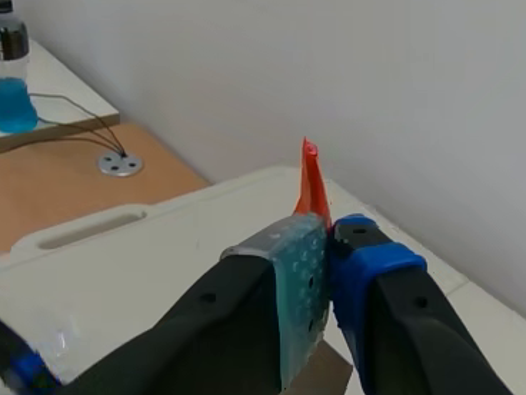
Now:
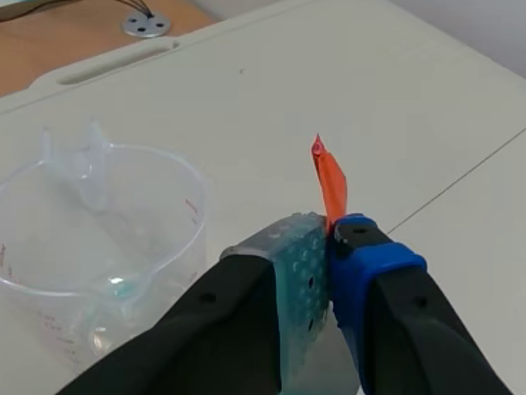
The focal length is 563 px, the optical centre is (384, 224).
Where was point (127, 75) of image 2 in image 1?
[100, 242]
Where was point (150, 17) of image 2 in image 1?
[124, 157]
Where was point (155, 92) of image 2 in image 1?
[122, 259]
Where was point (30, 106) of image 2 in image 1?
[12, 269]
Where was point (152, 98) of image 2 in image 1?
[119, 264]
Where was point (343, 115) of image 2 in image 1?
hidden
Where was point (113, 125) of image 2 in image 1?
[83, 289]
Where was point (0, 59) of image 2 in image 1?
out of view
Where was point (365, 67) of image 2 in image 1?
hidden
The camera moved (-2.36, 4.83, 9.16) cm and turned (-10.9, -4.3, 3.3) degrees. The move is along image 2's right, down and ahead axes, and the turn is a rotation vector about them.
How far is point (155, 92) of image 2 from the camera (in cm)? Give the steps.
Same point in image 1: (122, 259)
Lens distortion: small
Corrected for the turn = (122, 259) rotated by (10.9, 4.3, -3.3) degrees = (170, 166)
Shift in y = 166 - 92 = 74 px
Pixels from centre = 166 - 224 = -58 px
Depth = (focal length × move down - pixels from centre × move ahead) / shift = (563 × 4.83 - (-58) × 9.16) / 74 = (2719.29 - (-531.28)) / 74 = 3250.57 / 74 = 43.9 cm
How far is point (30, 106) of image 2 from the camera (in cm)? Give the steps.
Same point in image 1: (12, 269)
Lens distortion: too large to triangulate
Estimated depth ≈ 39.7 cm
